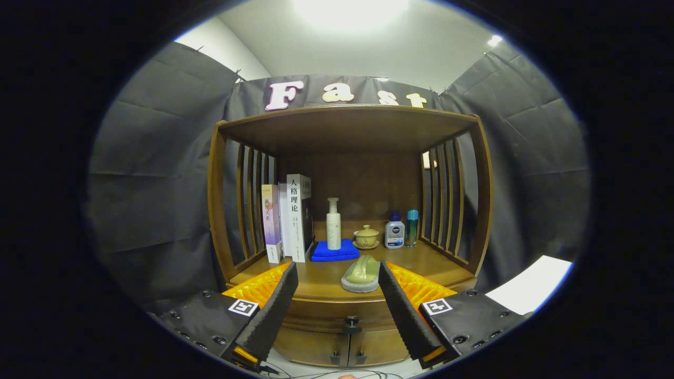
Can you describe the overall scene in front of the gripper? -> A wooden cabinet with an open shelf and slatted sides stands against dark fabric. On the shelf are some books, a pump bottle, a folded cloth, a small lidded bowl, two other bottles and a slipper-like item. Decorative letters are mounted above the cabinet, and the two gripper jaws reach in from below.
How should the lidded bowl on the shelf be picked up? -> Gently, keeping it level so the lid stays on
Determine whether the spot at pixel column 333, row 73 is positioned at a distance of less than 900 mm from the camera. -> no
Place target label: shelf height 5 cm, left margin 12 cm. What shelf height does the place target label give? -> 5 cm
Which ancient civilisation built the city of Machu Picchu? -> Machu Picchu was built by the Inca.
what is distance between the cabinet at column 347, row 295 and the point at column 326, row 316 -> 69 mm
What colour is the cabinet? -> Brown
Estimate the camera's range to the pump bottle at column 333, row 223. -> 506 mm
